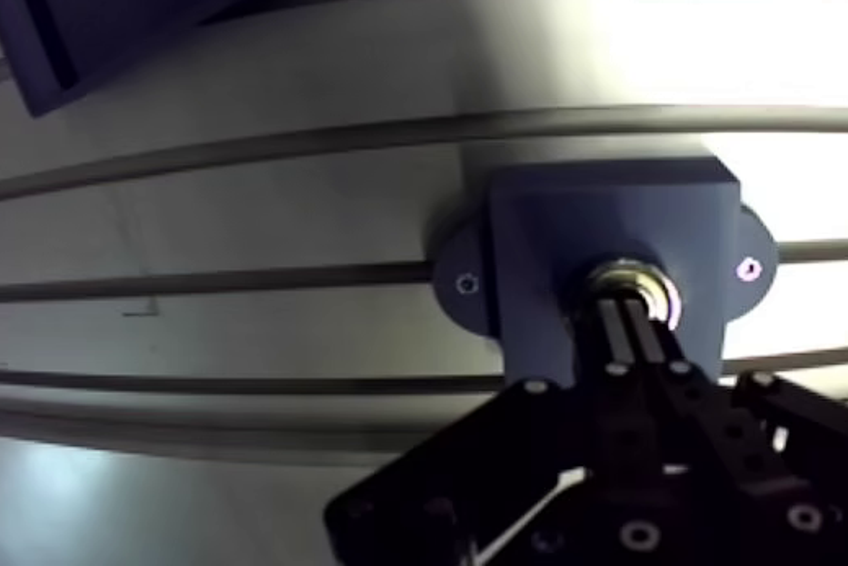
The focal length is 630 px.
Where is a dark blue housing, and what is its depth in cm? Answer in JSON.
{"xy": [611, 221], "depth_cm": 18.1}
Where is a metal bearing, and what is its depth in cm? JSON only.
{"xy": [660, 291], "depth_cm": 18.2}
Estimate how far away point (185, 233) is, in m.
0.211
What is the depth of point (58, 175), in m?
0.206
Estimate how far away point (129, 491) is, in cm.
26.4
